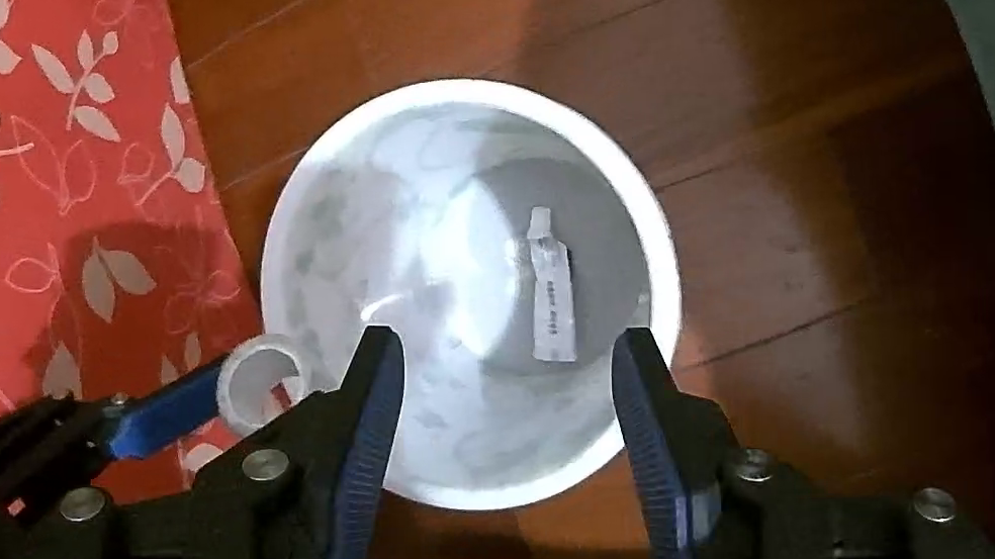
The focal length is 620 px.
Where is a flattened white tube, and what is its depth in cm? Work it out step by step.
Location: (550, 281)
Endpoints: (547, 208), (555, 363)
Size in pixels = √((555 − 547)² + (363 − 208)²) = 155 px
Physical size ≈ 10.4 cm
Depth = focal length × physical size / size in pixels = 620 × 10.4 / 155 = 41.6 cm
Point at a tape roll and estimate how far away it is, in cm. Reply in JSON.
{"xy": [259, 380], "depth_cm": 18.9}
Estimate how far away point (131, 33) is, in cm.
43.6
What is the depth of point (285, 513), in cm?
7.1
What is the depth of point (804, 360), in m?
0.37
